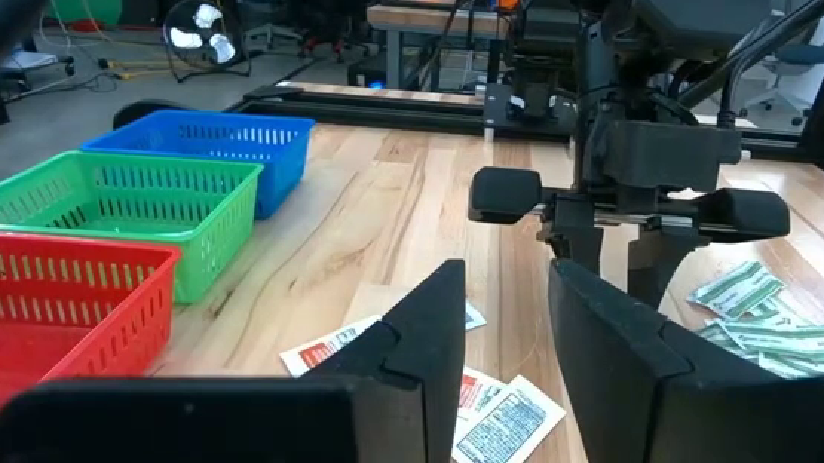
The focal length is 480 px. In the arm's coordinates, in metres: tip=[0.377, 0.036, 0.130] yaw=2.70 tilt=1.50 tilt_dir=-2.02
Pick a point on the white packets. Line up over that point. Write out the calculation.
White packets: pixel (508, 423)
Spot straight below the gripper: below the picture
Error right in the picture ≈ 0.012 m
Error up in the picture ≈ 0.080 m
Picture right, in the arm's axes = (cos(yaw), sin(yaw)) = (cos(2.70), sin(2.70)) = (-0.904, 0.427)
Picture up, in the arm's axes = (-sin(yaw), cos(yaw)) = (-0.427, -0.904)
Move = error right * picture right + error up * picture up = 0.012 * (-0.904, 0.427) + 0.080 * (-0.427, -0.904) = (-0.045, -0.067) m
Goal = tip + move = (0.377, 0.036) + (-0.045, -0.067) = (0.332, -0.031) m
Length of the move = sqrt((-0.045)^2 + (-0.067)^2) = 0.081 m
Lined up before moving (within 0.02 m)? 0.081 >= 0.02, so no
